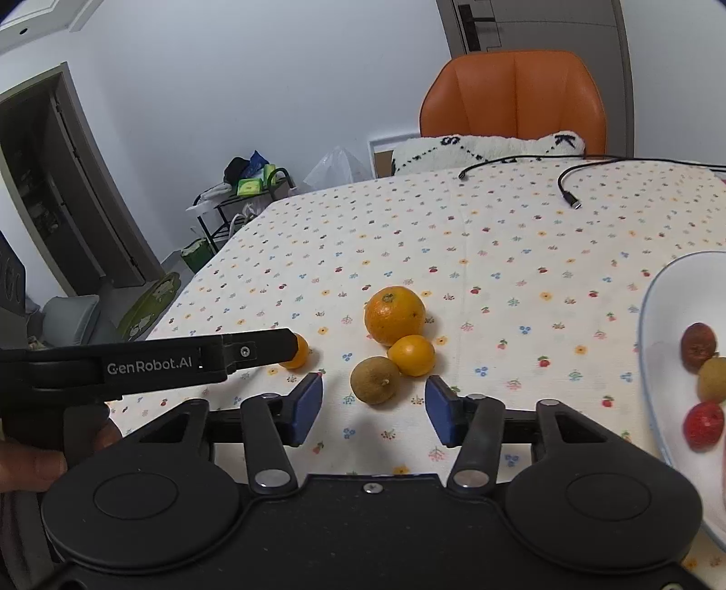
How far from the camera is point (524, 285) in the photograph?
0.752ft

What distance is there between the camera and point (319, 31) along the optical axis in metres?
1.242

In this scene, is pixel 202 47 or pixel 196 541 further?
pixel 202 47

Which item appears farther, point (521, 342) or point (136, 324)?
point (136, 324)

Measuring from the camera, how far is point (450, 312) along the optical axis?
23.0 centimetres

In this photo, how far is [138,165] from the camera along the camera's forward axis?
6.376 ft

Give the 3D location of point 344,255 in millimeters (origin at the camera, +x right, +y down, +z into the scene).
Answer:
(-29, -43, 329)

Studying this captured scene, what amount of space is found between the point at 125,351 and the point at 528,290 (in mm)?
239

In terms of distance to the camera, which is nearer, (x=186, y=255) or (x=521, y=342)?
(x=521, y=342)

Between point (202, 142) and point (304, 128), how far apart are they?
2.352ft

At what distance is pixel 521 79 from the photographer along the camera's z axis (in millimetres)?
647

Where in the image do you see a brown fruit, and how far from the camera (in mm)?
(375,380), 178 mm

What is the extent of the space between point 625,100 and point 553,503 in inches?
73.03

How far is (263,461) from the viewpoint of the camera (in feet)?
0.201

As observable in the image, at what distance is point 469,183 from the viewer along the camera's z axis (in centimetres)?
39.0

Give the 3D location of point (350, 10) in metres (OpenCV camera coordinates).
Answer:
(-0.109, -1.350, 1.148)

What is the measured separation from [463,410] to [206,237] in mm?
2261

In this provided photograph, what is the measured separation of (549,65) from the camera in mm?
577
